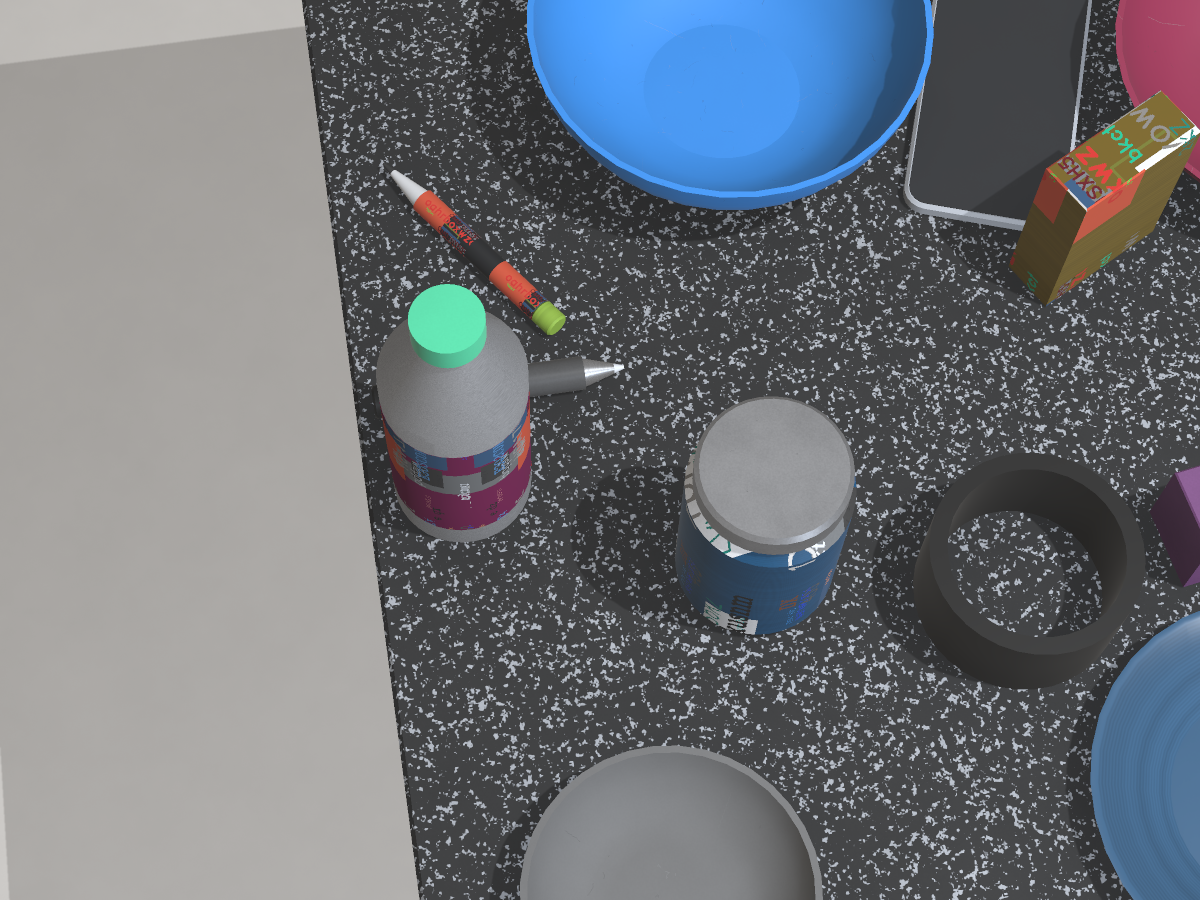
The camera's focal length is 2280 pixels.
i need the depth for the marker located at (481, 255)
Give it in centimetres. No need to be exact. 106
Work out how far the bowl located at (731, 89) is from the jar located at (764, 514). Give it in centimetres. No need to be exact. 28
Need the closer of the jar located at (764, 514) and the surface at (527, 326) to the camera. jar located at (764, 514)
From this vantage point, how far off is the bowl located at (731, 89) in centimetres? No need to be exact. 110
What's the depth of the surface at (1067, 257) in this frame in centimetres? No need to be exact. 102
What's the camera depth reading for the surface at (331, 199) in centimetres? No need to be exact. 108
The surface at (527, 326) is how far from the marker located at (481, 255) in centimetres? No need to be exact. 4
